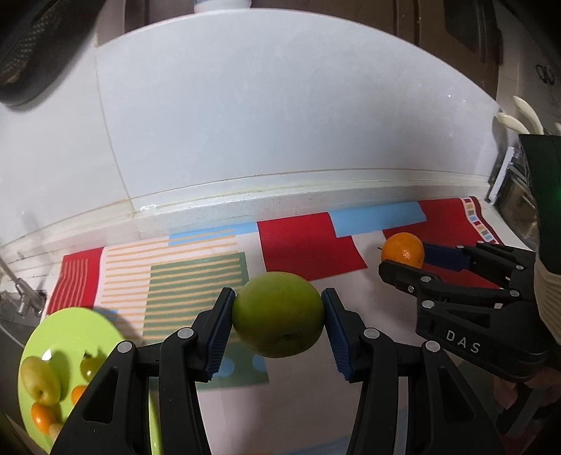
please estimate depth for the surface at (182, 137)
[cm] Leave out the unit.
18
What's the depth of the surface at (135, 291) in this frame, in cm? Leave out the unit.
19
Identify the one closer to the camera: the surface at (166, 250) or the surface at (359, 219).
surface at (166, 250)
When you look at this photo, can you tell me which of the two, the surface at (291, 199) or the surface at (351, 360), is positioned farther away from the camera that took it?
surface at (291, 199)
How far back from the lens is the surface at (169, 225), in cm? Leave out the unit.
23
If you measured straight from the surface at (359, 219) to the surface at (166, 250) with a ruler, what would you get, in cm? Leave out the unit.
23
